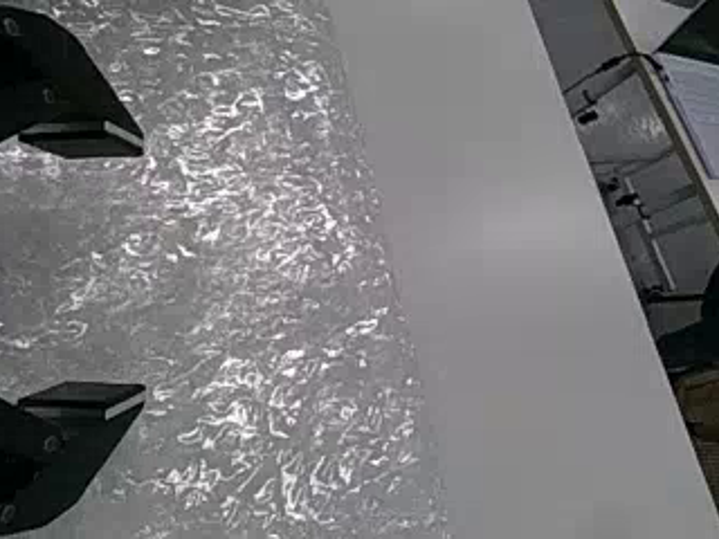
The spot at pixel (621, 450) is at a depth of 0.32 meters.
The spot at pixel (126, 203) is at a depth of 0.17 meters.
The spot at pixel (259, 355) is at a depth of 0.18 meters.
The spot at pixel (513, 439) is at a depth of 0.28 meters.
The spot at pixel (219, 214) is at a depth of 0.19 meters.
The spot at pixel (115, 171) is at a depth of 0.17 meters.
